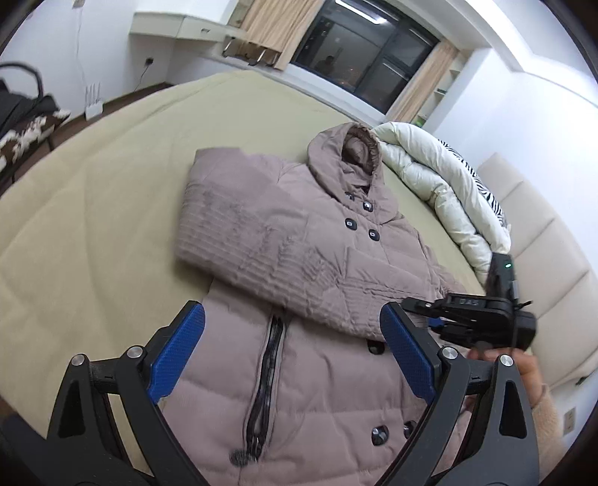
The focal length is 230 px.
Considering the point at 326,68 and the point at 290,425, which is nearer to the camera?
the point at 290,425

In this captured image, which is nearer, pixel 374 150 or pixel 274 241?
pixel 274 241

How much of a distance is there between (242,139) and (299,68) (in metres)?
2.625

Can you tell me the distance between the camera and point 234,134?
0.441 meters

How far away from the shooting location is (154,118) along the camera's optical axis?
356 mm

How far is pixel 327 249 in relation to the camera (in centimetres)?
28.5

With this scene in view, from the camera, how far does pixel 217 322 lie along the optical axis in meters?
0.182

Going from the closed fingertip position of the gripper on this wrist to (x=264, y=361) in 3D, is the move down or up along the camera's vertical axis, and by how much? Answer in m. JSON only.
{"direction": "down", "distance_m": 0.065}

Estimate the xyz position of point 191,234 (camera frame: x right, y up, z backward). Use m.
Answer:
(-0.100, 0.007, -0.214)

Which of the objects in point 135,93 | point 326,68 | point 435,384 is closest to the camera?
point 435,384

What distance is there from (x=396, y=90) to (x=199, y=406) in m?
3.521

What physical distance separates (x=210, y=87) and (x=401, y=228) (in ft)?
2.314

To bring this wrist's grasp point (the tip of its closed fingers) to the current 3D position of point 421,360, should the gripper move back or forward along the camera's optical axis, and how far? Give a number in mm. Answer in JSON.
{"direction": "back", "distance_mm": 65}

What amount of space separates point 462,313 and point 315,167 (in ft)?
1.200

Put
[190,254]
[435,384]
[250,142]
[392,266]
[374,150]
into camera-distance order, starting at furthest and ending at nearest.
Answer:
[374,150] > [250,142] > [392,266] > [190,254] > [435,384]

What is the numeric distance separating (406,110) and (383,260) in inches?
117.18

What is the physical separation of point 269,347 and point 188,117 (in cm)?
46.6

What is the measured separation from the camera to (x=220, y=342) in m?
0.172

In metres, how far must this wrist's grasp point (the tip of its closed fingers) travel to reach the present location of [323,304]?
0.112

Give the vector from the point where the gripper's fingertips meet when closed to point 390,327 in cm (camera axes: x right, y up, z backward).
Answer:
(4.6, -0.6, 3.4)

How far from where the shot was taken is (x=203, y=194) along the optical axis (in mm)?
252

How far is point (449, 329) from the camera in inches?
9.41

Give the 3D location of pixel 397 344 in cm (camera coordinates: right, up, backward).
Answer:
(4.6, -4.6, -8.8)

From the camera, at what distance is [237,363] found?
16.4cm

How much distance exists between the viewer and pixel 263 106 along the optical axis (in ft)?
2.143

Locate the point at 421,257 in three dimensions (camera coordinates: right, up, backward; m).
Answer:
(0.262, -0.034, -0.420)

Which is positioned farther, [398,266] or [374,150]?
[374,150]
